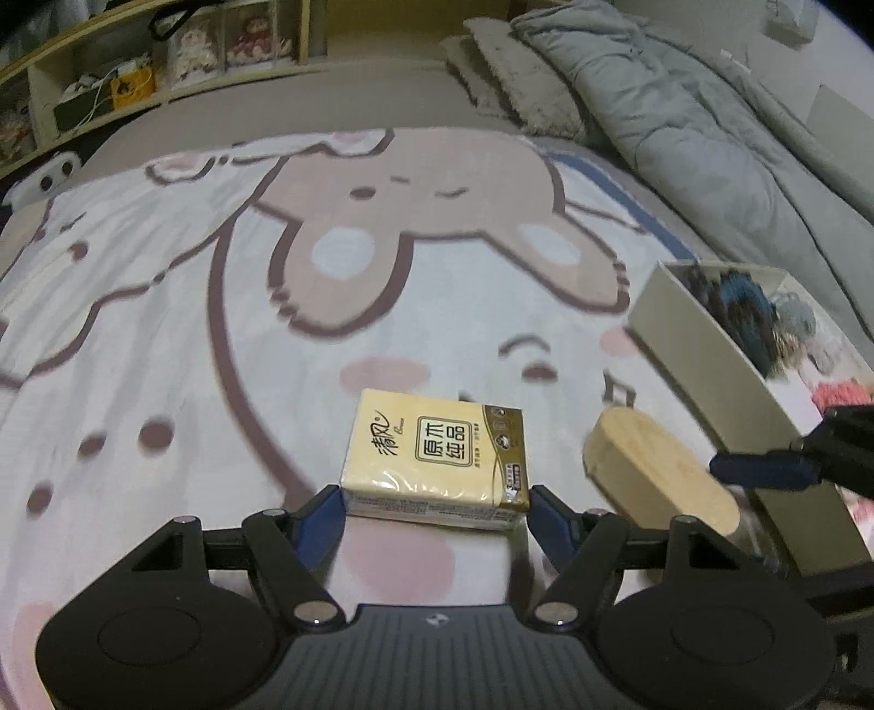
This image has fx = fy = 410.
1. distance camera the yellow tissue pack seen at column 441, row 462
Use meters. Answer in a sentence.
From the lens, the yellow tissue pack seen at column 441, row 462 is about 0.145 meters away.
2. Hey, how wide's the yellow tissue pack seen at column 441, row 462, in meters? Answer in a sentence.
The width of the yellow tissue pack seen at column 441, row 462 is 0.066 meters.
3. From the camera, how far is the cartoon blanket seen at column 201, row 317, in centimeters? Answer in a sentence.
The cartoon blanket seen at column 201, row 317 has a depth from the camera of 21.6 centimeters.
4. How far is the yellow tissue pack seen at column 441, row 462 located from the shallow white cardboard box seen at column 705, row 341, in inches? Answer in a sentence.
From the yellow tissue pack seen at column 441, row 462 to the shallow white cardboard box seen at column 705, row 341 it is 6.9 inches.
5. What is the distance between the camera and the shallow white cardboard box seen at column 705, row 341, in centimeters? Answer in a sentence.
The shallow white cardboard box seen at column 705, row 341 lies at roughly 20.0 centimeters from the camera.
